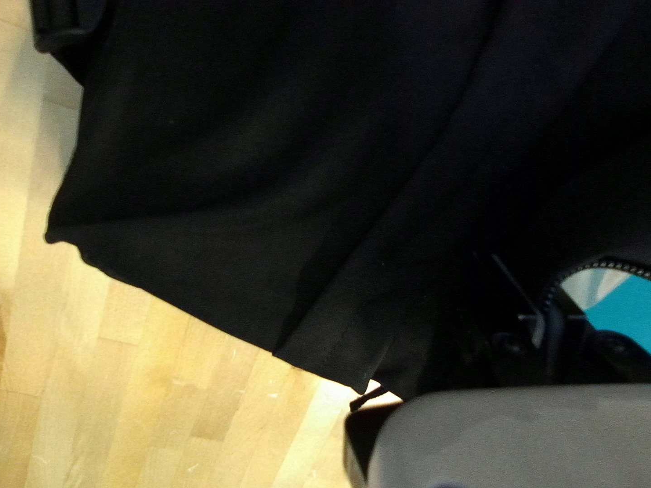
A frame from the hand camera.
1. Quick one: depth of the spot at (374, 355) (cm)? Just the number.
22.3
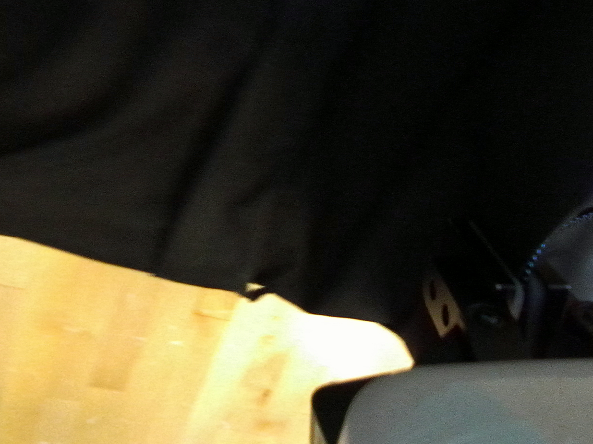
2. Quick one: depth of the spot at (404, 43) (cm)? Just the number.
19.2
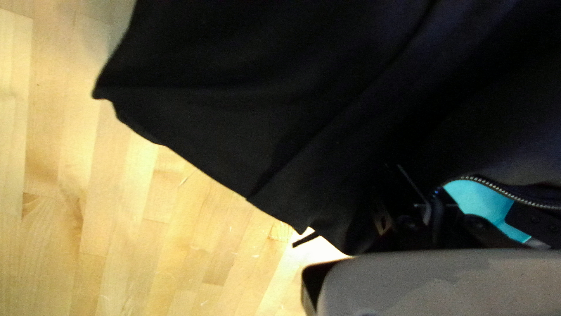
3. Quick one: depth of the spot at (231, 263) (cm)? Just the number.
38.1
